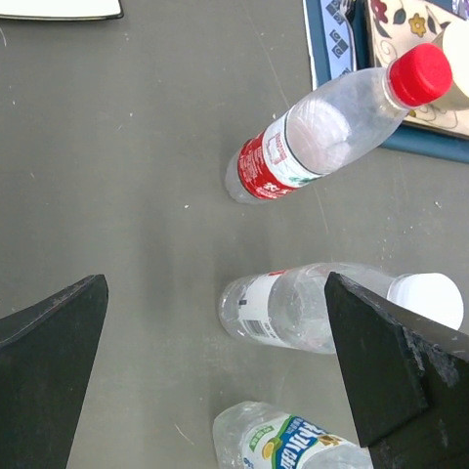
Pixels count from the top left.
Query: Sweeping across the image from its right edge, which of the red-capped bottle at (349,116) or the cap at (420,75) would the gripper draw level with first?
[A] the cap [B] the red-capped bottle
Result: [A] the cap
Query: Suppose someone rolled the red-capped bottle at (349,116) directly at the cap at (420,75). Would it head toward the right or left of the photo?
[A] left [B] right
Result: [B] right
